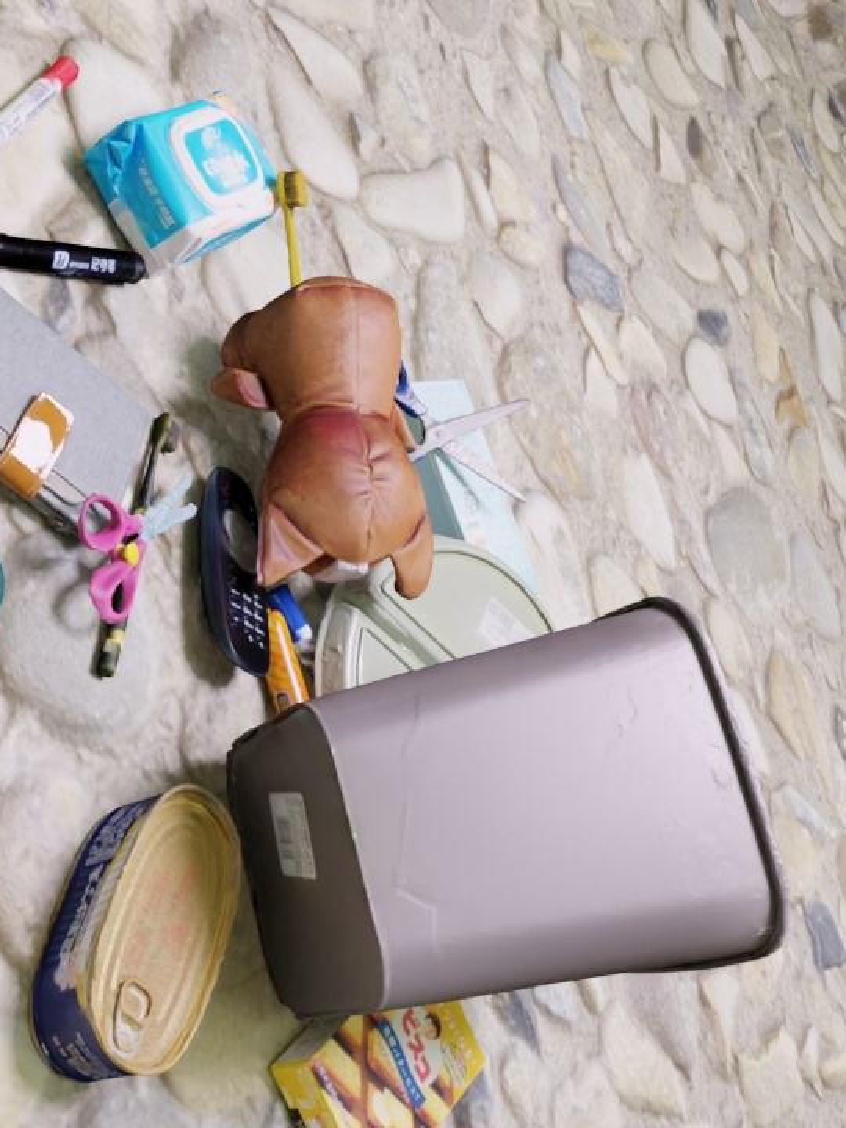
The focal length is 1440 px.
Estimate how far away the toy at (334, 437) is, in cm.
88.3
